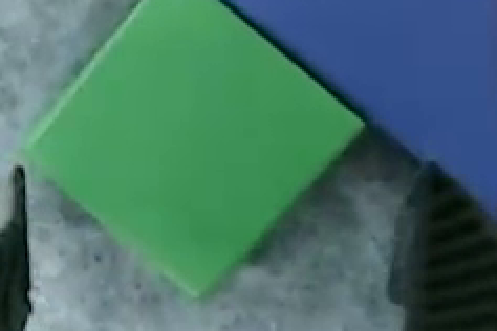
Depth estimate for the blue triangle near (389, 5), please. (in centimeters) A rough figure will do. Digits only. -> 13
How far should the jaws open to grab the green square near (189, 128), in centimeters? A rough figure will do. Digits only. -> 4
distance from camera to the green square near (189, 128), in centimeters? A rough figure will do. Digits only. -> 14
